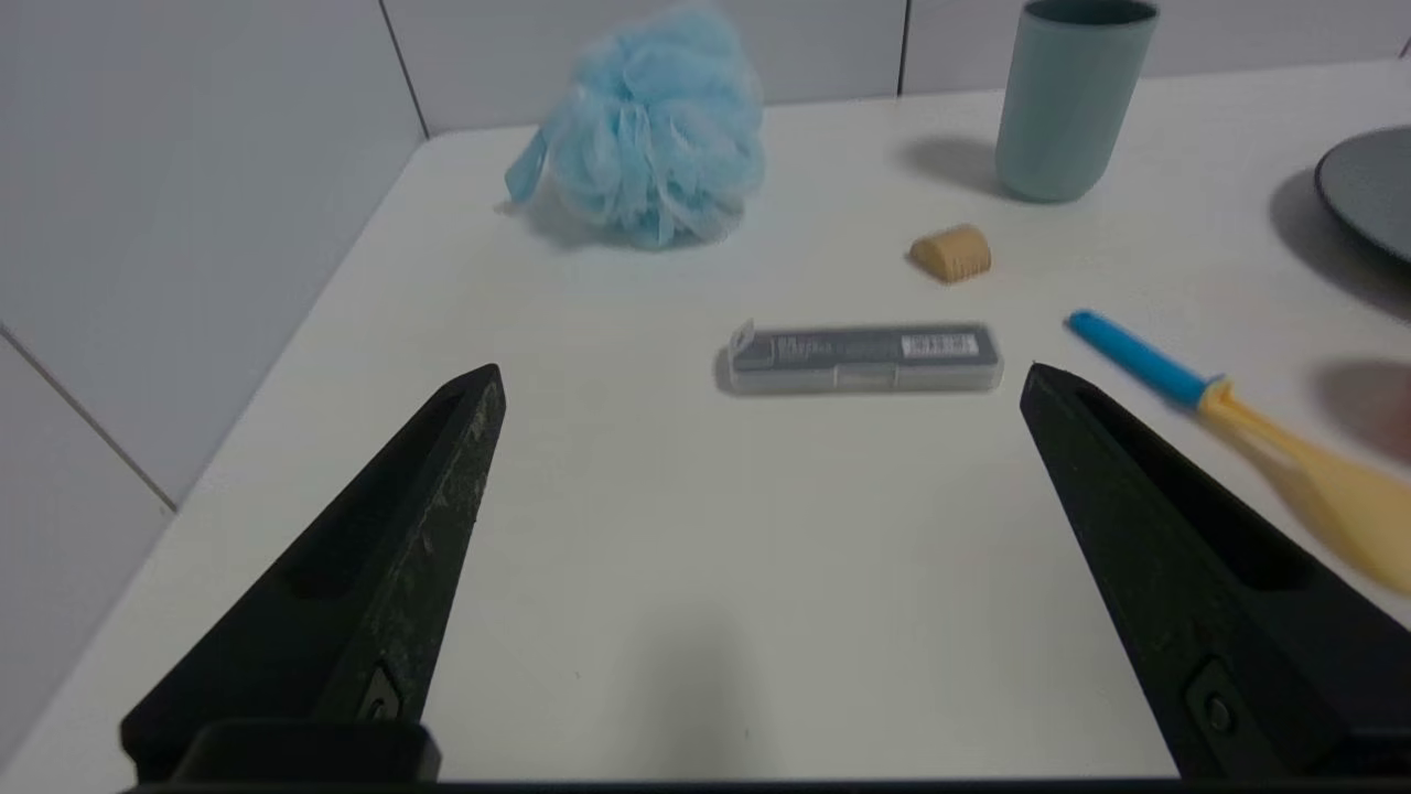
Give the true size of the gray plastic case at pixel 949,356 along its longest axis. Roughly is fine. 123 millimeters
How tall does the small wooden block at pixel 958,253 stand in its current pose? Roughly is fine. 18 millimeters
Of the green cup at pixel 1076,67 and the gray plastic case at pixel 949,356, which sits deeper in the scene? The green cup
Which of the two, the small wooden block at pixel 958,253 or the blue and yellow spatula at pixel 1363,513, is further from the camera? The small wooden block
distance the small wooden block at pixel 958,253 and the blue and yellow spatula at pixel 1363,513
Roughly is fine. 202 millimeters
